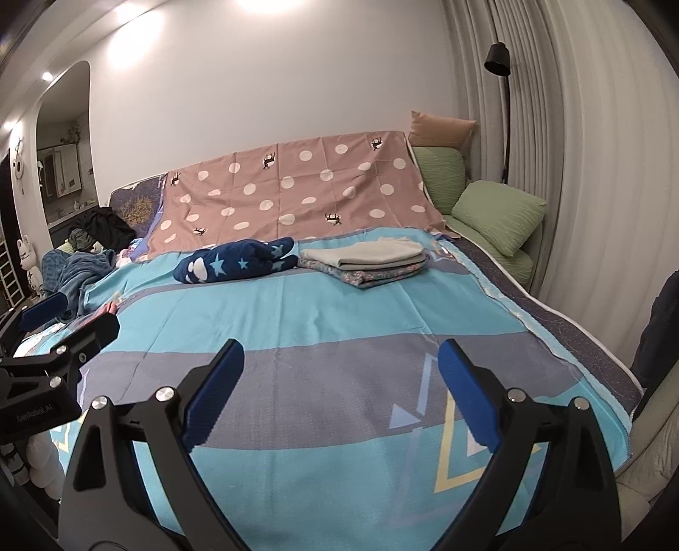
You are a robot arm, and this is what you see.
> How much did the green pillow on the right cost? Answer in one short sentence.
I can't tell the green pillow's price from a photo.
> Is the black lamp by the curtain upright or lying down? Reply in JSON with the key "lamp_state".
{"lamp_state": "upright"}
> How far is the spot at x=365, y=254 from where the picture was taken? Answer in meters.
Close to 0.561 m.
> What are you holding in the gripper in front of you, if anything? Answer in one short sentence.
I'm not holding anything, as the gripper's jaws are open and empty.
